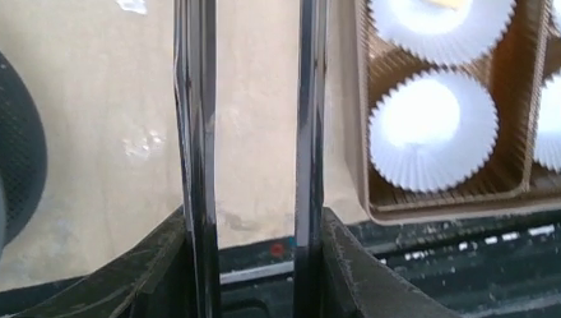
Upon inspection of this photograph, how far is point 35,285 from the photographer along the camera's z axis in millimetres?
401

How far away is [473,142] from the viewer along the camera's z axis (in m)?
0.332

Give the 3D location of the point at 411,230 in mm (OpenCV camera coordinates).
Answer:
(94, 51, 399)

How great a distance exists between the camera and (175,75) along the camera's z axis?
0.335m

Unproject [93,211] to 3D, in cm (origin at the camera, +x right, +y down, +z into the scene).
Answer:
(-12.6, 3.5, 37.6)

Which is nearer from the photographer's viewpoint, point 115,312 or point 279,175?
point 115,312

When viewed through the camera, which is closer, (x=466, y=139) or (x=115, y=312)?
(x=115, y=312)

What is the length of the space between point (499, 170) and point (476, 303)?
0.134m

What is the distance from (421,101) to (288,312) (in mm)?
189

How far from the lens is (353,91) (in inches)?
11.83

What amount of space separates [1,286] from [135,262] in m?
0.353

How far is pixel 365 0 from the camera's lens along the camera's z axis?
29.1 cm

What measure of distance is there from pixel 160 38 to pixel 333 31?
0.104 metres

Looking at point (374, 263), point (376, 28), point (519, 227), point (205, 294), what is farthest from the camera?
point (519, 227)

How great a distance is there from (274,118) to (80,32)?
0.419 feet

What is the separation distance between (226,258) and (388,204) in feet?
0.437

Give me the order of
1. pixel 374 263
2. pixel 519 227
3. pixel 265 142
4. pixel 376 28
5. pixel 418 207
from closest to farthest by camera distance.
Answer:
pixel 374 263
pixel 376 28
pixel 418 207
pixel 265 142
pixel 519 227

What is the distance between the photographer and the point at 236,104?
0.345 m

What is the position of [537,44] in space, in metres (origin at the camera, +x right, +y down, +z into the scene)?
(0.137, -0.061, 0.288)

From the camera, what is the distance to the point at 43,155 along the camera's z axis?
0.354 m

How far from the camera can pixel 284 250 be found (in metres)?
0.398

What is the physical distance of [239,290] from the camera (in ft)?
1.343

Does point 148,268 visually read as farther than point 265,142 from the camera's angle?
No
